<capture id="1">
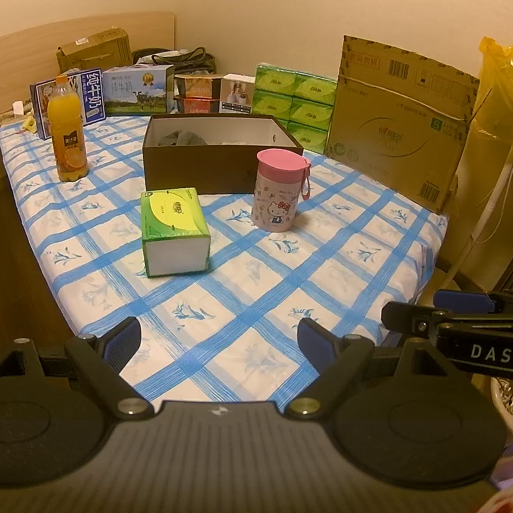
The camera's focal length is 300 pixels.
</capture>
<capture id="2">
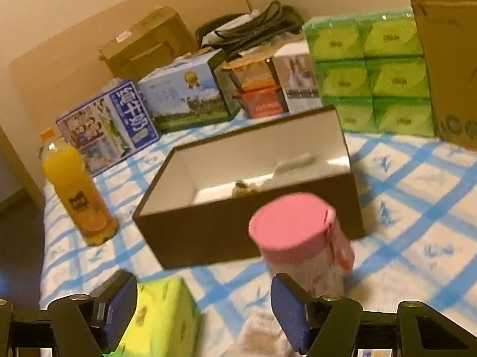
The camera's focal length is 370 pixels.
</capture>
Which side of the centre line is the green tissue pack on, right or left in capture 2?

right

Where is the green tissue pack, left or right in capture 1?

left

